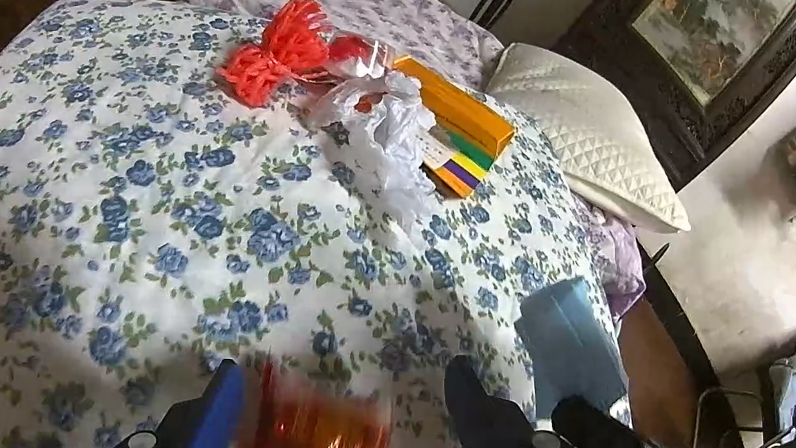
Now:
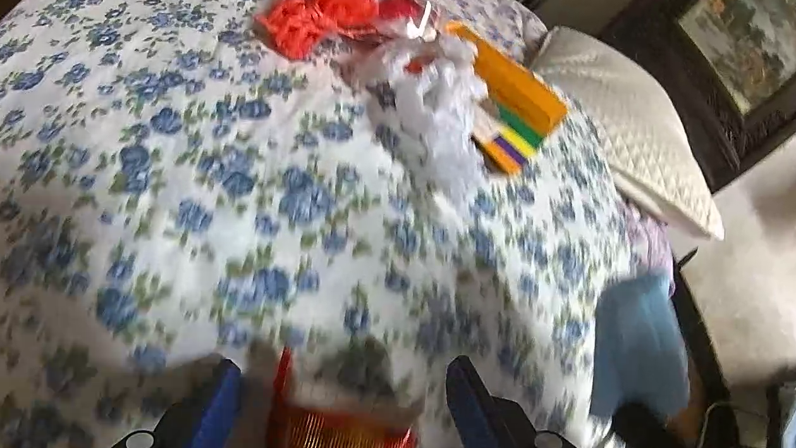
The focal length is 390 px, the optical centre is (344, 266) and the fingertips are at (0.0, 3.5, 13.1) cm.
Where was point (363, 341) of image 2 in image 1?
[331, 362]
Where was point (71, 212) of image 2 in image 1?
[61, 261]
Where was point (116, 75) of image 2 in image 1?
[91, 131]
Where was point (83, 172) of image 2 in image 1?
[68, 224]
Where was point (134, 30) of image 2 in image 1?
[105, 86]
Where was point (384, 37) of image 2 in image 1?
[336, 78]
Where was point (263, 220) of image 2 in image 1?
[233, 259]
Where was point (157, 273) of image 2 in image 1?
[142, 312]
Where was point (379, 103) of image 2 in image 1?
[334, 142]
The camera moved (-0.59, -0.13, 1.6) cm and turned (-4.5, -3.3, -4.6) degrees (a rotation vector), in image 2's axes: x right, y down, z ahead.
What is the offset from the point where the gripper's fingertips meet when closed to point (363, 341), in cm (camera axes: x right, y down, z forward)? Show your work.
Same point in image 1: (331, 362)
Lens distortion: small
Without the rotation = (331, 362) rotated by (4.5, 3.3, 4.6) degrees = (347, 330)
Shift in x = 347 − 363 = -16 px
Pixels from centre = 347 − 344 = 3 px
Depth = (focal length × move right − pixels from centre × move ahead) / shift = (390 × (-0.59) − 3 × 1.6) / (-16) = (-230.1 − 4.8) / (-16) = -234.9 / (-16) = 14.7 cm
Right of the camera = (x − centre x) × depth / focal length = (363 − 344) × 14.7 / 390 = 0.7 cm
Down from the camera = (y − centre y) × depth / focal length = (341 − 266) × 14.7 / 390 = 2.8 cm
From the fingertips = (right, down, depth) − fingertips = (0.7, 2.8, 14.7) − (0.0, 3.5, 13.1) = (0.7, -0.7, 1.6) cm
Would closing now pinch that exact spot? no
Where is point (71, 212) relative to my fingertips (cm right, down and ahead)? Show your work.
Same point in image 1: (61, 261)
Lens distortion: too large to triangulate
Depth ≈ 12.2 cm
Right of the camera ≈ -10.5 cm
Down from the camera ≈ -2.1 cm
From the fingertips = (right, down, depth) − fingertips = (-10.5, -2.1, 12.2) − (0.0, 3.5, 13.1) = (-10.5, -5.6, -0.9) cm
Would closing now pinch that exact spot? no
